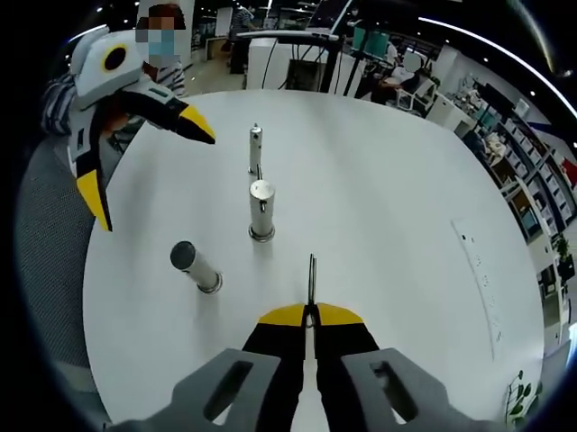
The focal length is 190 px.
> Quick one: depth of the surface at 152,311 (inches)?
5 in.
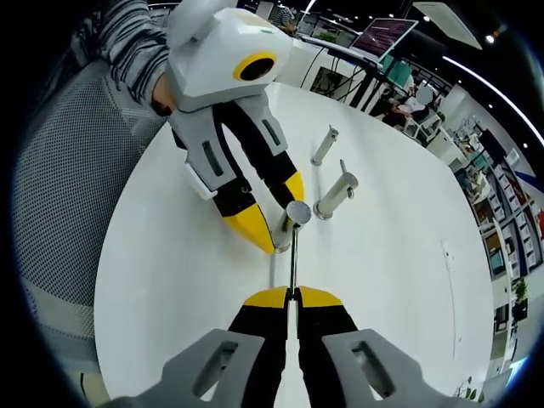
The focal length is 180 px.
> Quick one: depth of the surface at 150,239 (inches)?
6 in.
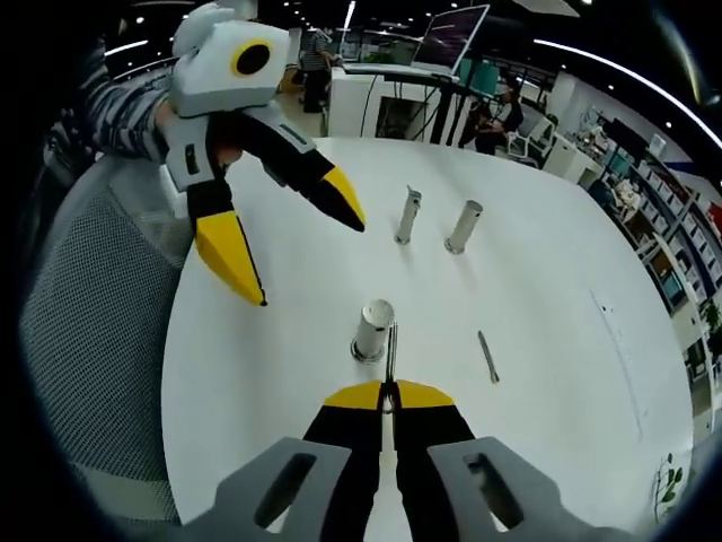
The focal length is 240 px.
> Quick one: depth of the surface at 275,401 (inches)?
6 in.
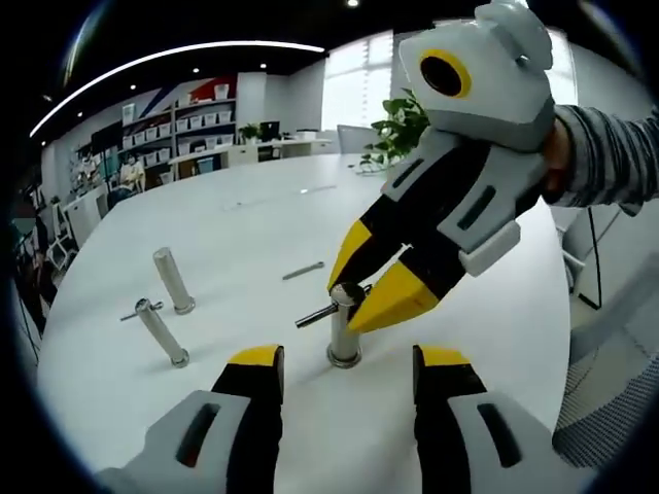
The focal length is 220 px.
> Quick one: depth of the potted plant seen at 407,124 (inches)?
27 in.
